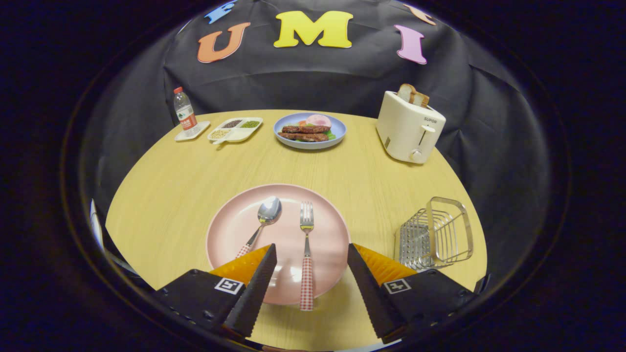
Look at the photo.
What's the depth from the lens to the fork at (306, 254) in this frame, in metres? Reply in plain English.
The distance from the camera to the fork at (306, 254) is 0.191 m.

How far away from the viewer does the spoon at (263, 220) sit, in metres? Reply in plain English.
From the lens, the spoon at (263, 220) is about 0.221 m away.

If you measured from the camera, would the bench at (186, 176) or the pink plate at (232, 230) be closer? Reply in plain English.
In the comparison between the bench at (186, 176) and the pink plate at (232, 230), the closer to the camera is the pink plate.

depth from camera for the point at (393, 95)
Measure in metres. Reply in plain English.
The camera sees the point at (393, 95) at a depth of 0.332 m.

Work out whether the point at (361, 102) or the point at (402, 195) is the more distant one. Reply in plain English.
Of the point at (361, 102) and the point at (402, 195), the more remote from the camera is the point at (361, 102).

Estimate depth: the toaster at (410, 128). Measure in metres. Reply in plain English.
Seen from the camera, the toaster at (410, 128) lies at a depth of 0.291 m.

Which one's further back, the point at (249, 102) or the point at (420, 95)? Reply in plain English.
Given the point at (249, 102) and the point at (420, 95), the farther one from the lens is the point at (249, 102).

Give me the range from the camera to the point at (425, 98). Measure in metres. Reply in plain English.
The photo places the point at (425, 98) at a depth of 0.279 m.

